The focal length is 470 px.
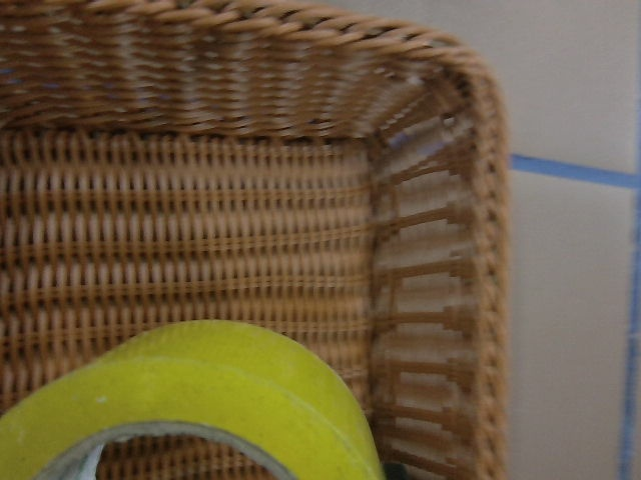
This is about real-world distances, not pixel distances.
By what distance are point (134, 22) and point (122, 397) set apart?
0.122m

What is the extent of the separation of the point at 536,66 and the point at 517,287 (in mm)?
135

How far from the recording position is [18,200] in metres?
0.189

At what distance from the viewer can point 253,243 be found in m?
0.219

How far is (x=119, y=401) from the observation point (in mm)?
114

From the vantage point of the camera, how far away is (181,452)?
210 millimetres

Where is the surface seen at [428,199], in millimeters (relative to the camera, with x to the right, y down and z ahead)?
(49, -20, 212)

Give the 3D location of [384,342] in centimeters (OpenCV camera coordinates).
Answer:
(3.1, 4.9, 23.0)

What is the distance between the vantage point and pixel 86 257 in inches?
7.78

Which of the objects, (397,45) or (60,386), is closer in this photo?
(60,386)

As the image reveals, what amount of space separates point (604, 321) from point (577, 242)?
5.7 centimetres

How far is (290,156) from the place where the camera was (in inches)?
8.81

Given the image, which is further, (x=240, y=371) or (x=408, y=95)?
(x=408, y=95)

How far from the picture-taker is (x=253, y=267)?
0.219m

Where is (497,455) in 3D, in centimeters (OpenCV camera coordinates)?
(7.3, 8.9, 19.4)

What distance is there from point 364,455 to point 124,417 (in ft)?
0.206

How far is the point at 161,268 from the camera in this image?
0.677ft

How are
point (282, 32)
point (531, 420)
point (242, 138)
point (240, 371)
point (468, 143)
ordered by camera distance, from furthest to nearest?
point (531, 420)
point (242, 138)
point (468, 143)
point (282, 32)
point (240, 371)

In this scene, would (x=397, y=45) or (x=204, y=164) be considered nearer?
(x=397, y=45)

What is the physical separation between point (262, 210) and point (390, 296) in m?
0.074

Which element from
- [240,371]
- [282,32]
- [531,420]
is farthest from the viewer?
[531,420]

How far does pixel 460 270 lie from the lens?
0.198 meters

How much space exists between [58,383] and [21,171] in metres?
0.111
